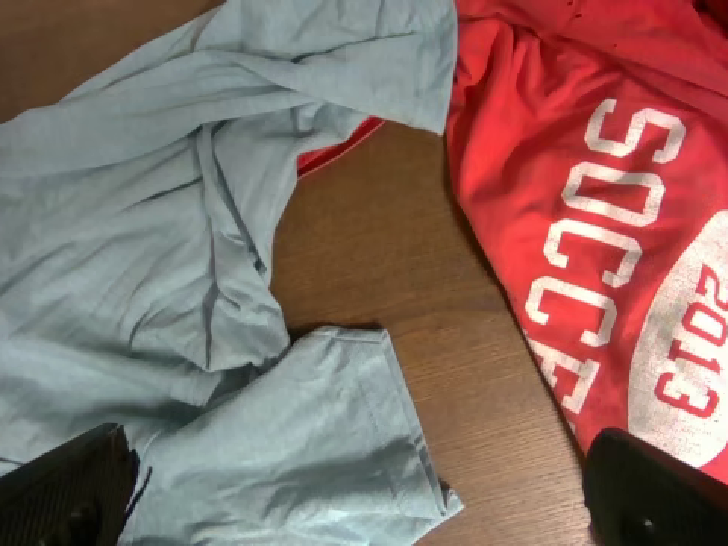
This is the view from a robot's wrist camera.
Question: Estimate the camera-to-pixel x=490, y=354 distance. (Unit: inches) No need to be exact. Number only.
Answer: 12

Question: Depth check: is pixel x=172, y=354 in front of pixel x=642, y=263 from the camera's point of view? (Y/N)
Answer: N.

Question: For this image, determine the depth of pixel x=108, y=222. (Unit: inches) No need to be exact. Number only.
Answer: 13

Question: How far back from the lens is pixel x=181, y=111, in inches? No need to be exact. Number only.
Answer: 13

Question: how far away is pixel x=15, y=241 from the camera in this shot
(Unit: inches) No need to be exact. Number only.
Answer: 13

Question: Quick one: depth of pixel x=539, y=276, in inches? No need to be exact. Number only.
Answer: 11

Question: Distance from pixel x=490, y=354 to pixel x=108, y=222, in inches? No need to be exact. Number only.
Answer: 10

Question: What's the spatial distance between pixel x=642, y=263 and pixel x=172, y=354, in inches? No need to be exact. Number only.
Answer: 11

